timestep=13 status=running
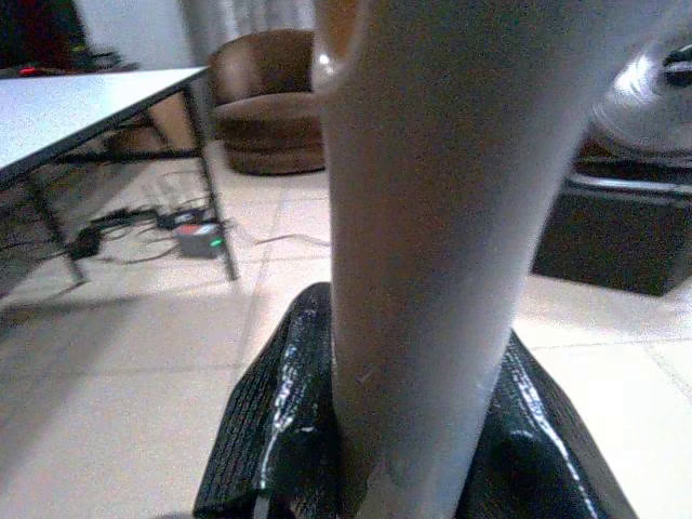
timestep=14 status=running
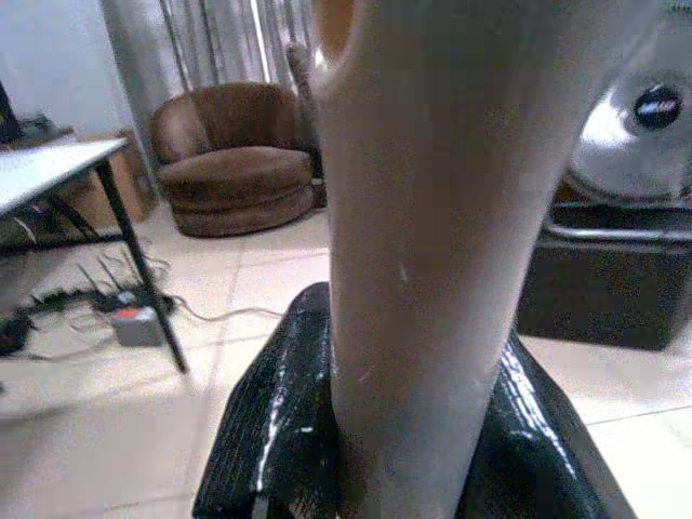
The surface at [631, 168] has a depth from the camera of 95.3 cm.
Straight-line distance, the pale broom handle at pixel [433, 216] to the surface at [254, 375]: 3.5 cm.
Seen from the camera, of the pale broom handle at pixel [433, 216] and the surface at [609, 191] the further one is the surface at [609, 191].
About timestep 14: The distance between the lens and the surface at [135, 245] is 100.5 cm.
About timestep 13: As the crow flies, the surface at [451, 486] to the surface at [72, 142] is 81.7 cm.
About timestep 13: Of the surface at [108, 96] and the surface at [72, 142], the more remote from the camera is the surface at [108, 96].
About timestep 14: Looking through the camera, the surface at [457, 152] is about 4.7 cm away.
